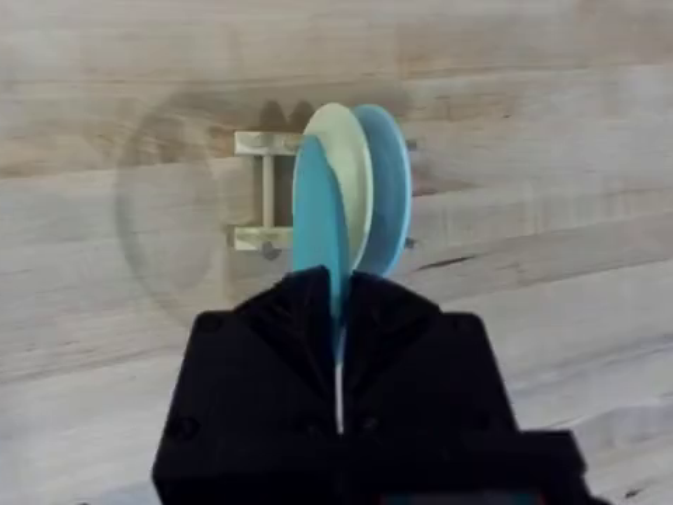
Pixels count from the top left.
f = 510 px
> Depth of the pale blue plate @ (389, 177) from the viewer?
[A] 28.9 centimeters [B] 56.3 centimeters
[A] 28.9 centimeters
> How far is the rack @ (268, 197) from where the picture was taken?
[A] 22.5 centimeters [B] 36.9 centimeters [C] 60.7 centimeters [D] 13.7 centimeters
[B] 36.9 centimeters
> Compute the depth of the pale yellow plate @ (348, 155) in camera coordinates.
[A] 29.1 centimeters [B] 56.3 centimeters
[A] 29.1 centimeters
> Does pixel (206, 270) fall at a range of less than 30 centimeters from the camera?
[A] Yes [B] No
[B] No
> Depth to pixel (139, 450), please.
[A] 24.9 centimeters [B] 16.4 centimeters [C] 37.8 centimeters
[C] 37.8 centimeters
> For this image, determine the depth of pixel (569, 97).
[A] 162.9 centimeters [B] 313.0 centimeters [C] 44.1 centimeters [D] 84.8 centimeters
[C] 44.1 centimeters
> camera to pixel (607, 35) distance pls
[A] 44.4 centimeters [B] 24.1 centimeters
[A] 44.4 centimeters
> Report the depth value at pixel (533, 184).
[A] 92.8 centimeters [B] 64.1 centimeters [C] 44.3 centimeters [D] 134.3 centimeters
[C] 44.3 centimeters
